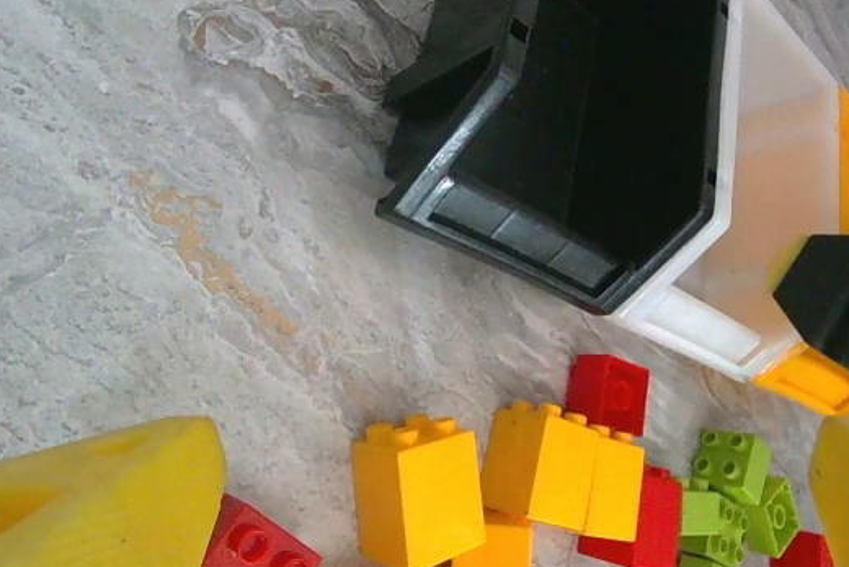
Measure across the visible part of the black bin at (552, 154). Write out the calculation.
Actual span ~ 12.9 cm
Opposite edges: (433, 12), (717, 102)
Span in the image = sqrt((717 - 433)**2 + (102 - 12)**2) = 298 px
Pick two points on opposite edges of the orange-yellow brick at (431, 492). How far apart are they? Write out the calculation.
Actual span ~ 4.2 cm
Opposite edges: (357, 500), (478, 488)
Span in the image = sqrt((478 - 357)**2 + (500 - 488)**2) = 122 px
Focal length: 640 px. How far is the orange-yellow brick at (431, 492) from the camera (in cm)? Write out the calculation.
Distance from the camera = focal length * actual span / span in the image = 640 * 4.2 / 122 = 22.0 cm
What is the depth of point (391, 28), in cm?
26.8
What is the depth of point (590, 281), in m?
0.27
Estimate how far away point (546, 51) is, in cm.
32.7
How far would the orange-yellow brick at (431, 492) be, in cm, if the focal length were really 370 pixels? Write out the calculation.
Distance from the camera = focal length * actual span / span in the image = 370 * 4.2 / 122 = 12.7 cm
